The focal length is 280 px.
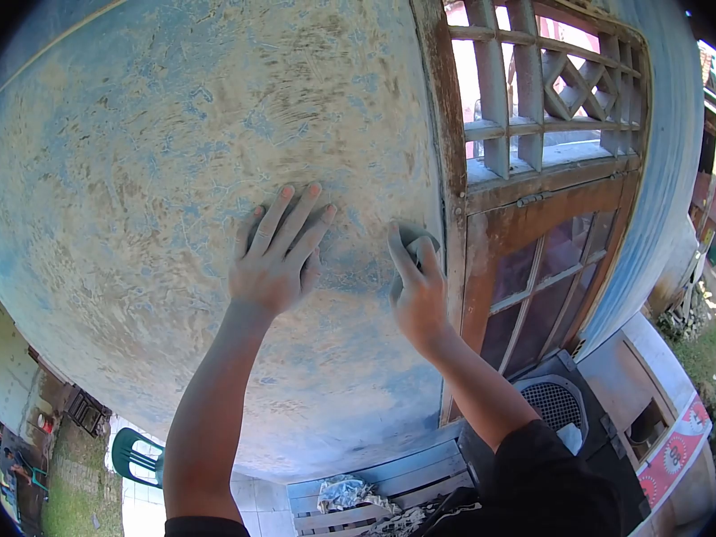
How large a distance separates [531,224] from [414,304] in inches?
11.05

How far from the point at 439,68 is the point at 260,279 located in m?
0.315

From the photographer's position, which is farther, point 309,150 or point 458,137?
point 458,137

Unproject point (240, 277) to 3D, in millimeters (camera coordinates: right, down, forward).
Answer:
(-136, 10, 300)

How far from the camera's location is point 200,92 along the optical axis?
19.6cm

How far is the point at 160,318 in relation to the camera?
343mm

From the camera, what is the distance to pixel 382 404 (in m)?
0.683

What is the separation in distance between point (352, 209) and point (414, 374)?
0.452 metres

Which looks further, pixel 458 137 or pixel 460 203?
pixel 460 203

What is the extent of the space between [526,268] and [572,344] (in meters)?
0.711

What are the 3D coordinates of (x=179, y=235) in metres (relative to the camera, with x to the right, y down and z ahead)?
(-0.215, -0.042, 0.279)

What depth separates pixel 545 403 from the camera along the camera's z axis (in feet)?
2.135

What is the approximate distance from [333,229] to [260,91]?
0.603ft

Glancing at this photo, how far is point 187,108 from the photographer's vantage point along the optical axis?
0.660 feet

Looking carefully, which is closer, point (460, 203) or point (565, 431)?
point (460, 203)

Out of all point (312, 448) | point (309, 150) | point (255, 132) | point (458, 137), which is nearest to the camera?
point (255, 132)

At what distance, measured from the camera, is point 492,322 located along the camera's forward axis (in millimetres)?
599

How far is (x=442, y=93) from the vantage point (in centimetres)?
25.6

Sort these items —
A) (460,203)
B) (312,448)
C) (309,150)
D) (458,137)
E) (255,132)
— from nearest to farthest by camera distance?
(255,132)
(309,150)
(458,137)
(460,203)
(312,448)

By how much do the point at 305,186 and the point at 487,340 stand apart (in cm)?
60.2

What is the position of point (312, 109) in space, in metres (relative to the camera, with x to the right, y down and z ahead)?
(-0.046, -0.158, 0.238)

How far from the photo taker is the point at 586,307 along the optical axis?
0.724 metres

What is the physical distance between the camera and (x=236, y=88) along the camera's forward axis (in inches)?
8.10
